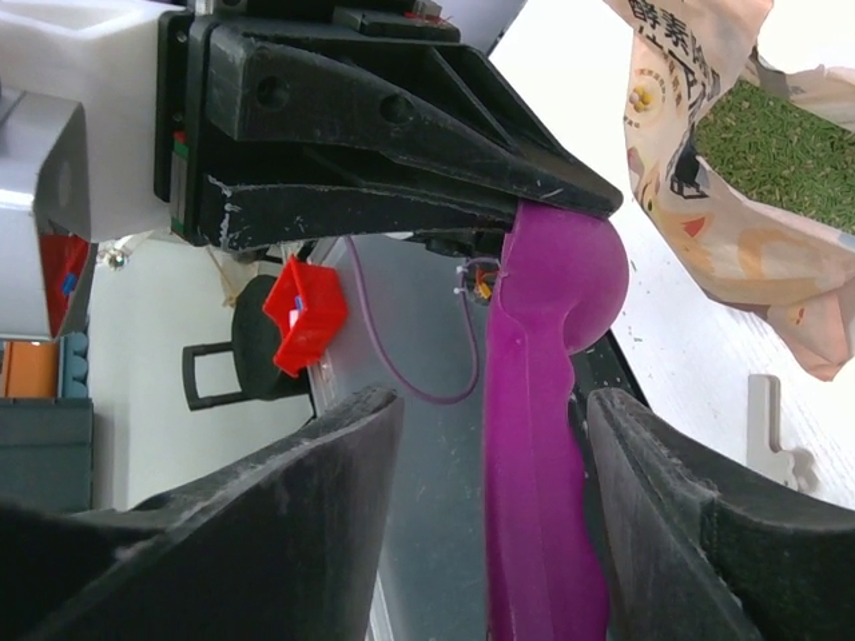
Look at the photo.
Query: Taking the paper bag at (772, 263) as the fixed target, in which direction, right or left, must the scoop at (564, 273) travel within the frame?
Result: right
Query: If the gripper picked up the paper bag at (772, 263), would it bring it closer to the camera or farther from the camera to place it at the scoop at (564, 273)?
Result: closer
